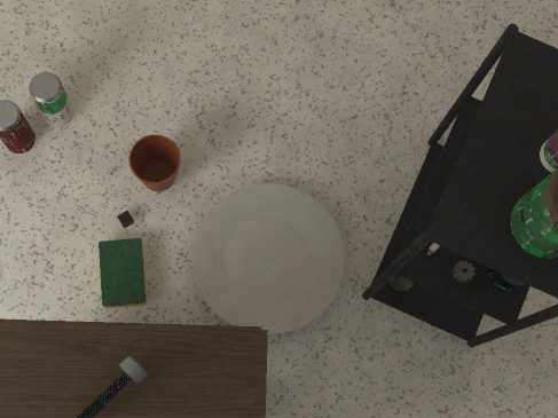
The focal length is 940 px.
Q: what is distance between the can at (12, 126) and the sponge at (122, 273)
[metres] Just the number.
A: 0.30
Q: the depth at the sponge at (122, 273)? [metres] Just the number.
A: 1.58
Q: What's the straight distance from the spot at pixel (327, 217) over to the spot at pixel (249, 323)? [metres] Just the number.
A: 0.23
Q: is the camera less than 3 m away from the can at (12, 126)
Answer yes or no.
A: Yes
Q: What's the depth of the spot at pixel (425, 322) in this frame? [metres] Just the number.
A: 1.62
